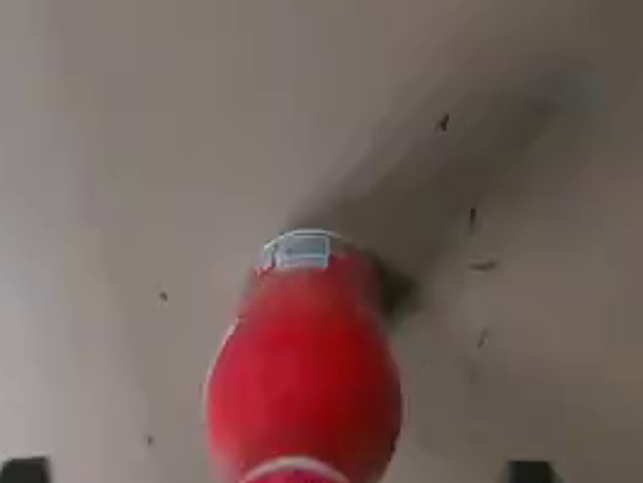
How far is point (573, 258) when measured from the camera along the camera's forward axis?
349 mm

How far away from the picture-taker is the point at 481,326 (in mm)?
355

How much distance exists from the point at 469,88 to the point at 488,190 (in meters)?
0.038

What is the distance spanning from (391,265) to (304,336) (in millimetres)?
118

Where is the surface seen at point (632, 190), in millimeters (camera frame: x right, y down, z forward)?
(114, -19, 343)

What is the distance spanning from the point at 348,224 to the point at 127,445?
12.0cm

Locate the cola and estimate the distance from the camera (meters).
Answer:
(302, 433), 0.208 meters

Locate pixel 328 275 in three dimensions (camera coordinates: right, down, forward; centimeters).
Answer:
(0.2, 1.0, 29.3)

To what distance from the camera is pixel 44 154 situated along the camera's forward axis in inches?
13.52

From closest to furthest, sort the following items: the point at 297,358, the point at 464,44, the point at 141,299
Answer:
the point at 297,358 → the point at 464,44 → the point at 141,299

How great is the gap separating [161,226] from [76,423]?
8.4cm

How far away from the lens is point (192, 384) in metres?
0.362

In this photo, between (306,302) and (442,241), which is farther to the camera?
(442,241)

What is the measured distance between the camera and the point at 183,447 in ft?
1.205

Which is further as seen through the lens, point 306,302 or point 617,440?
point 617,440

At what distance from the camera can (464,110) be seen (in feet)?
1.109

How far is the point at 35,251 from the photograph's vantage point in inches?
13.83

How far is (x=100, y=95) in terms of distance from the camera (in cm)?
33.9
